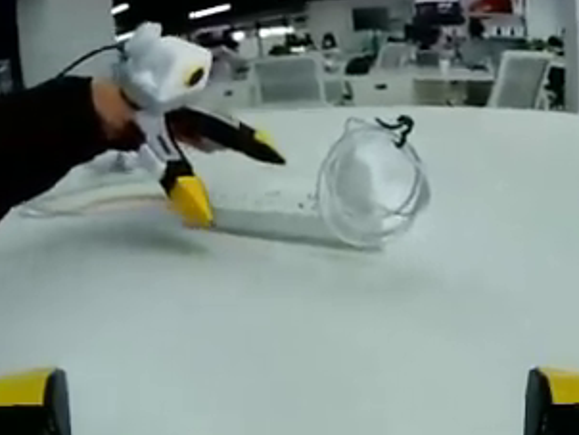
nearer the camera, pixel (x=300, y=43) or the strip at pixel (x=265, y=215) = The strip at pixel (x=265, y=215)
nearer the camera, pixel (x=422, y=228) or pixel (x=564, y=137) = Pixel (x=422, y=228)
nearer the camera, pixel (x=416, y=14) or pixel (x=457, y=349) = Pixel (x=457, y=349)
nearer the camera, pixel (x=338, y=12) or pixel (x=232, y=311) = Pixel (x=232, y=311)
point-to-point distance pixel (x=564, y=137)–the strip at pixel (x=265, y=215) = 57.4 cm
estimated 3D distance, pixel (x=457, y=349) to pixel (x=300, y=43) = 537.3 cm
